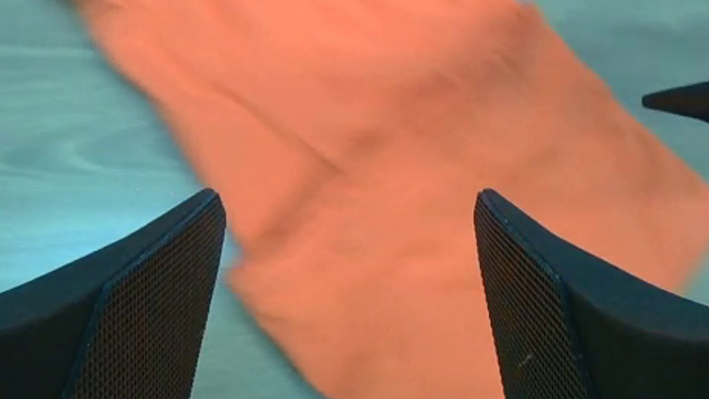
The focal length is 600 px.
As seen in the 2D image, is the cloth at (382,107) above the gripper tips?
Yes.
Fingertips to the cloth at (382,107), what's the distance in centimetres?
Right now, the cloth is 20.9 centimetres from the gripper tips.
